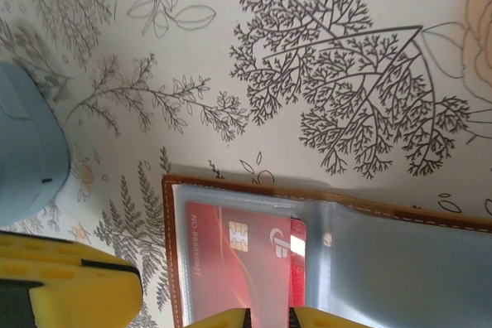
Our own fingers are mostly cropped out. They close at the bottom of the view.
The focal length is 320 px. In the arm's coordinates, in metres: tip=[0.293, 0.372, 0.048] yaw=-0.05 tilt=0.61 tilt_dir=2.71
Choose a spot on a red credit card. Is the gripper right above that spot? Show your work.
Red credit card: at (246, 254)
Spot straight below the gripper: (303, 291)
Error right in the image: about -0.022 m
Error up in the image: about 0.009 m
Image right, in the arm's axes = (cos(yaw), sin(yaw)) = (cos(-0.05), sin(-0.05)) = (0.999, -0.050)
Image up, in the arm's axes = (-sin(yaw), cos(yaw)) = (0.050, 0.999)
Move = error right * image right + error up * image up = -0.022 * (0.999, -0.050) + 0.009 * (0.050, 0.999) = (-0.022, 0.010) m
New position = tip + move = (0.293, 0.372) + (-0.022, 0.010) = (0.271, 0.382) m
Length of the move = sqrt((-0.022)^2 + 0.010^2) = 0.024 m
Lined up (within 0.02 m)? 0.024 >= 0.02, so no
